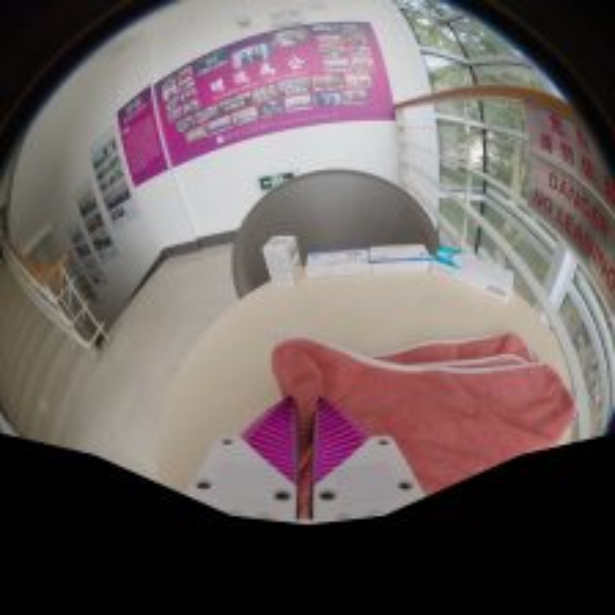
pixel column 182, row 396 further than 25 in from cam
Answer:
no
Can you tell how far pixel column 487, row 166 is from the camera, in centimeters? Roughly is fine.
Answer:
Approximately 150 cm.
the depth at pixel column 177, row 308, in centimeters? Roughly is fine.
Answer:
About 178 cm from the camera.
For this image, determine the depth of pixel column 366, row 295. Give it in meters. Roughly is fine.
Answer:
Roughly 0.36 m.
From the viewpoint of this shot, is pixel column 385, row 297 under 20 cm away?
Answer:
no
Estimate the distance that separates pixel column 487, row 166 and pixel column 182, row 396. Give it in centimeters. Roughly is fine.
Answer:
The distance is about 273 cm.
